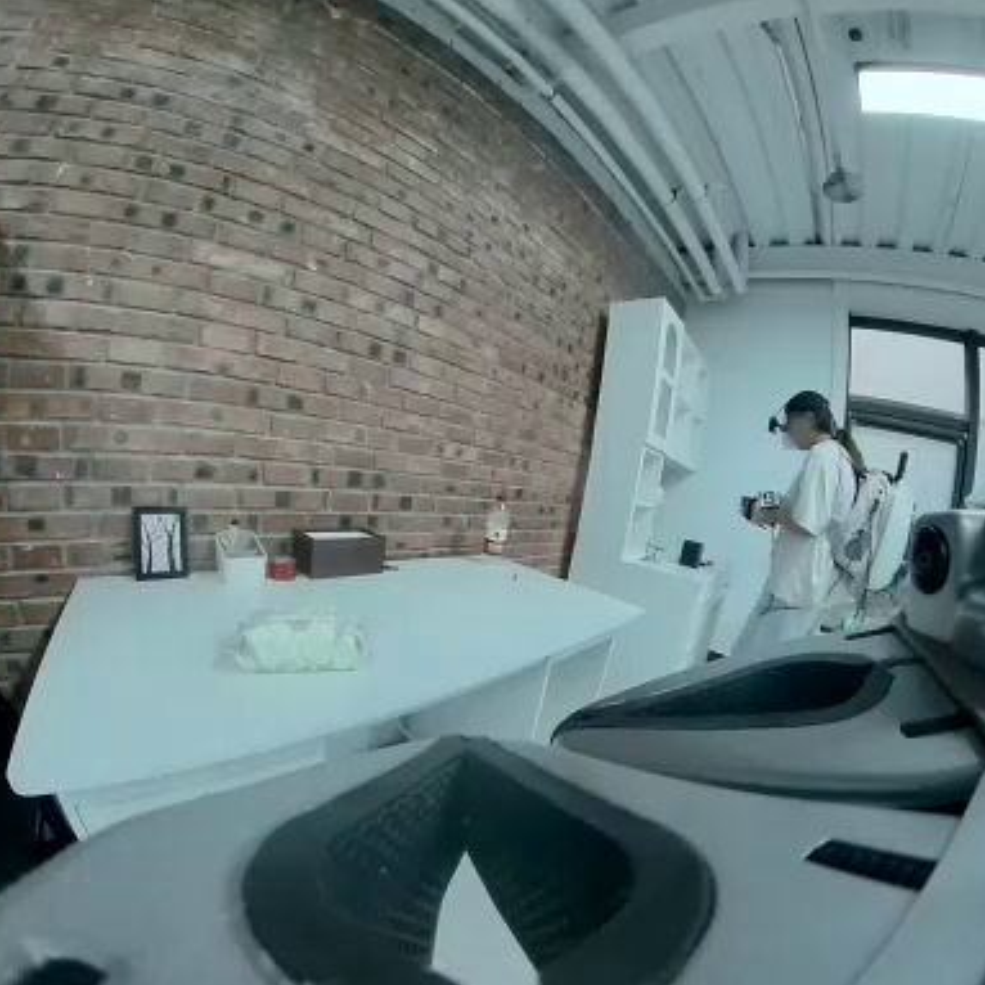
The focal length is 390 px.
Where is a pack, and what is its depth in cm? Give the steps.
Pixel: (299, 644)
Edges: (232, 641), (366, 641)
Apparent size = 366 - 232 = 134 px
Real size ≈ 17.5 cm
Depth = focal length · real size / apparent size = 390 · 17.5 / 134 = 50.9 cm
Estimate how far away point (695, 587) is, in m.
1.411
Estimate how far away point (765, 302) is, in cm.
196.5
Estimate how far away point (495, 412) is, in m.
1.298
